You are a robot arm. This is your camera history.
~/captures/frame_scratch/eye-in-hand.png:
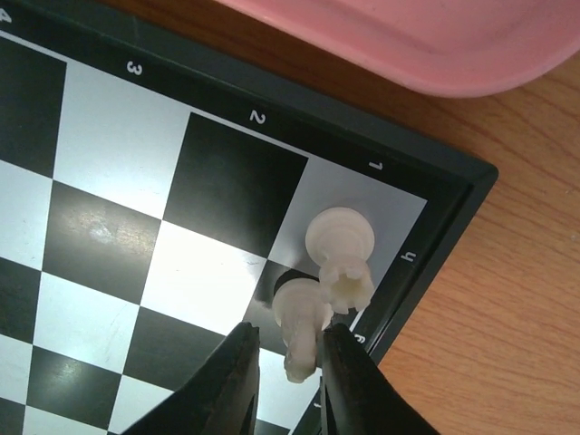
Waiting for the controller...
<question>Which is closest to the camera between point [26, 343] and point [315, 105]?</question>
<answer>point [315, 105]</answer>
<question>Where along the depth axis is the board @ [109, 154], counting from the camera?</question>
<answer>3.7 inches</answer>
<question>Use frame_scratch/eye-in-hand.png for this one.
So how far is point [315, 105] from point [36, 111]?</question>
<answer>2.8 inches</answer>
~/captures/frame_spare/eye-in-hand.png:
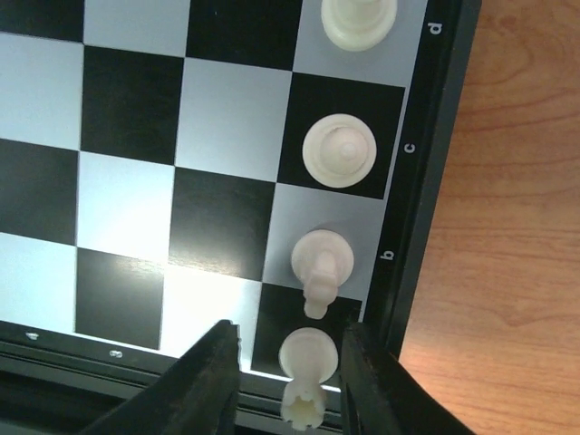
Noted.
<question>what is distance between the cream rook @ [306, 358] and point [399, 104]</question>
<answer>3.1 inches</answer>
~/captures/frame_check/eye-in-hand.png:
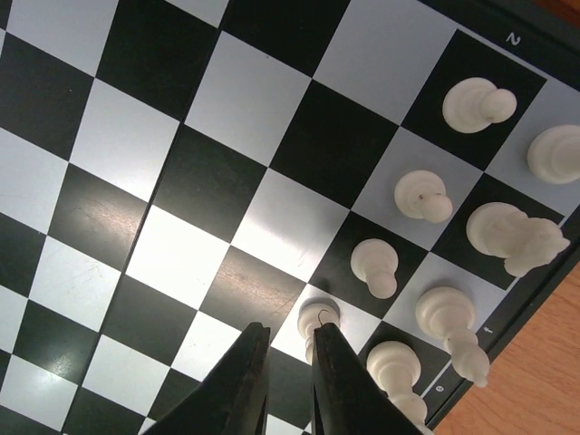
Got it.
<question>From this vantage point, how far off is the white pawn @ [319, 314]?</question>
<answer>5.1 inches</answer>
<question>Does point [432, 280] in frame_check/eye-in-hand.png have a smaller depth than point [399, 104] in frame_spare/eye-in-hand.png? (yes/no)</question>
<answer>no</answer>
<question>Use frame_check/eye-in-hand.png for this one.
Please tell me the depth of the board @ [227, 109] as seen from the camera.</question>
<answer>4.6 inches</answer>
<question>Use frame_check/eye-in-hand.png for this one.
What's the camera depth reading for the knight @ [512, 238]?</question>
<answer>4.0 inches</answer>
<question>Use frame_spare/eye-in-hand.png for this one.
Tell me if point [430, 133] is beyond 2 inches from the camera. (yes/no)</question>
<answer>yes</answer>
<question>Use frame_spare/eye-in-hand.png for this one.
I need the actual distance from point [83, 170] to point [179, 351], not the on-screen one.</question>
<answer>2.6 inches</answer>
